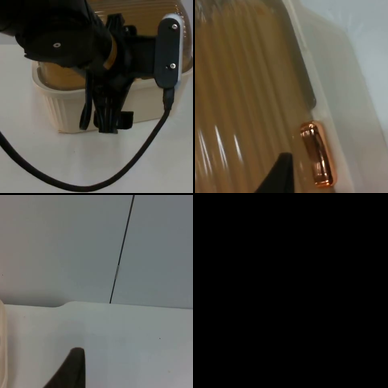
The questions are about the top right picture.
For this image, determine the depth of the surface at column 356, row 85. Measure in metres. 0.261
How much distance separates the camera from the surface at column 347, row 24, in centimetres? 29.2
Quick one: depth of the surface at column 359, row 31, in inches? 11.1
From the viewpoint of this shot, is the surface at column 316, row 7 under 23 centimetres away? no
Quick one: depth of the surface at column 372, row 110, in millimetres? 268
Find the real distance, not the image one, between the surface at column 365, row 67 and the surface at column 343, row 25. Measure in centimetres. 5.9
